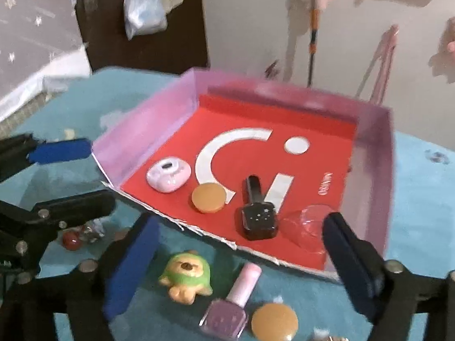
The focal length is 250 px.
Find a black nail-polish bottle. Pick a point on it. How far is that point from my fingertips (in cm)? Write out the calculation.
Where the fingertips would meet: at (241, 218), depth ≈ 12.9 cm
Black nail-polish bottle: at (258, 215), depth ≈ 24.1 cm
Ahead = object depth - fingertip depth = 24.1 - 12.9 = 11.2 cm
Right of the fingertips ≈ 1.8 cm
Down from the fingertips ≈ 2.9 cm
Distance = sqrt(ahead^2 + right^2 + down^2) = sqrt(11.2^2 + 1.8^2 + 2.9^2) = 11.7 cm
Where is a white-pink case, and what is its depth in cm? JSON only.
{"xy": [169, 175], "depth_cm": 27.7}
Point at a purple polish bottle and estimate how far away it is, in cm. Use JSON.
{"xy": [231, 307], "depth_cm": 17.5}
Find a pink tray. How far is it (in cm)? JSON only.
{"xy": [386, 176], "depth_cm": 22.6}
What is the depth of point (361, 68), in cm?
113.8
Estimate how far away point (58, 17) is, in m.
0.575
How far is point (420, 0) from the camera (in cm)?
75.9
